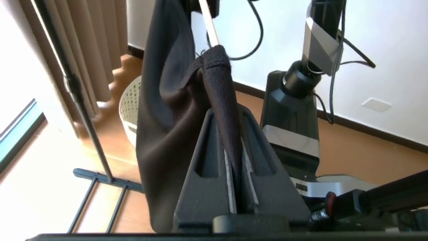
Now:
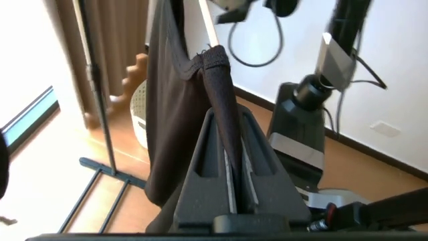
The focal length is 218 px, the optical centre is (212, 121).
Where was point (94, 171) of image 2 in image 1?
[90, 181]
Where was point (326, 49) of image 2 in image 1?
[311, 35]
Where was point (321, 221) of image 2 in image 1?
[322, 211]
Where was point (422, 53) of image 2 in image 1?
[406, 26]
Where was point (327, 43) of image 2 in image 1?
[310, 28]
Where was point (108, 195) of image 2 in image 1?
[108, 203]
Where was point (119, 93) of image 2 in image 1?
[106, 98]
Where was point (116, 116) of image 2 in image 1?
[107, 122]
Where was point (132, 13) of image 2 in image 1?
[109, 14]
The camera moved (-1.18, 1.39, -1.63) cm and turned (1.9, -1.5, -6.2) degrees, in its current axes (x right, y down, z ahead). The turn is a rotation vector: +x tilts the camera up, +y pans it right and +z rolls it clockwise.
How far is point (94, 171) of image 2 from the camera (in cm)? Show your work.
Match in image 1: (90, 181)
Lens distortion: small
Without the rotation = (90, 181) rotated by (-1.9, 1.5, 6.2) degrees = (90, 175)
Shift in x = 90 - 94 = -4 px, too small to triangulate
Estimated depth ~ 119.7 cm
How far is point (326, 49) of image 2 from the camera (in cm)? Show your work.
Match in image 1: (311, 35)
Lens distortion: small
Without the rotation = (311, 35) rotated by (-1.9, 1.5, 6.2) degrees = (325, 54)
Shift in y = 54 - 49 = 5 px, too small to triangulate
Estimated depth ~ 44.9 cm
